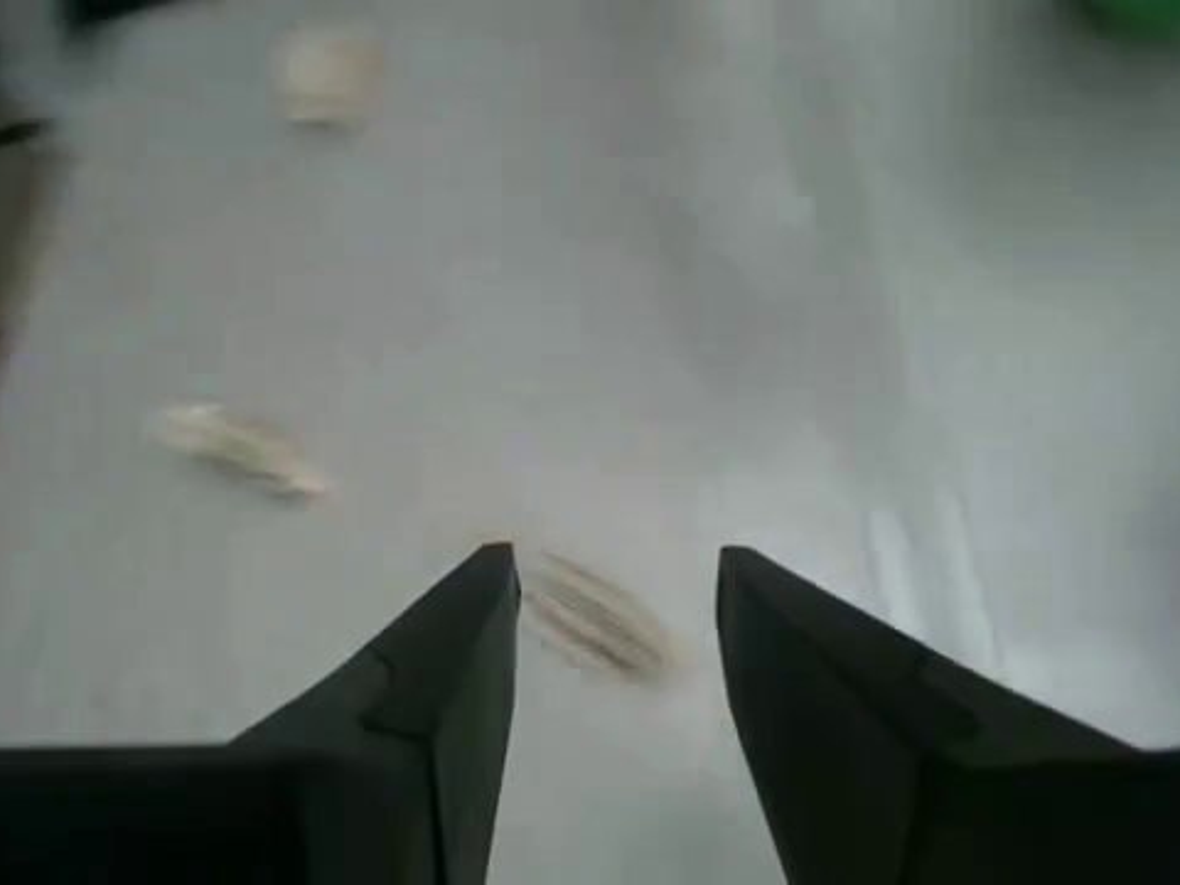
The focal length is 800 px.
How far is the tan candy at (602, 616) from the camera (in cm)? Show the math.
Physical size ≈ 3.2 cm
Edge pixels: (574, 661), (620, 588)
Size in pixels = √((620 − 574)² + (661 − 588)²) = 86 px
Depth = focal length × physical size / size in pixels = 800 × 3.2 / 86 = 29.8 cm
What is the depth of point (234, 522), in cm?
36.0
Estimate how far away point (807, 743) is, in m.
0.078
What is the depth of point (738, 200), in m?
0.356
